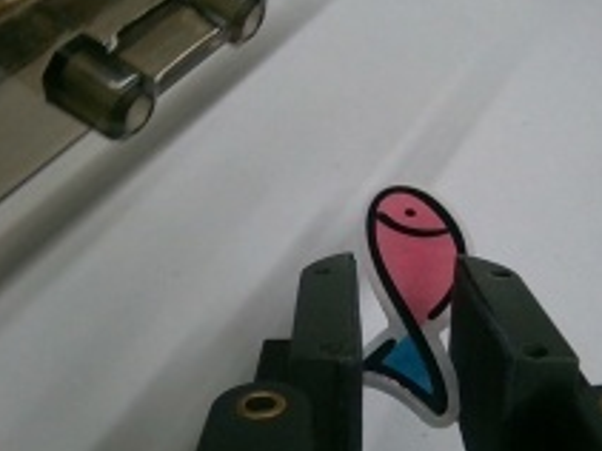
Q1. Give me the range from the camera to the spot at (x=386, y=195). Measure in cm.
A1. 10.8 centimeters

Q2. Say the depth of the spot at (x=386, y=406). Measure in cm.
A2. 14.7 centimeters

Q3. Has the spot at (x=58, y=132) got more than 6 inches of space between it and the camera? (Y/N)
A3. N

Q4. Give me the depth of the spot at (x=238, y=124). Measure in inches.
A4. 7.6 inches

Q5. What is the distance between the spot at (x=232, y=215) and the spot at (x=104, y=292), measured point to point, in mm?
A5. 40 millimeters

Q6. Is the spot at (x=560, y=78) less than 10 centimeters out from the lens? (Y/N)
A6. N

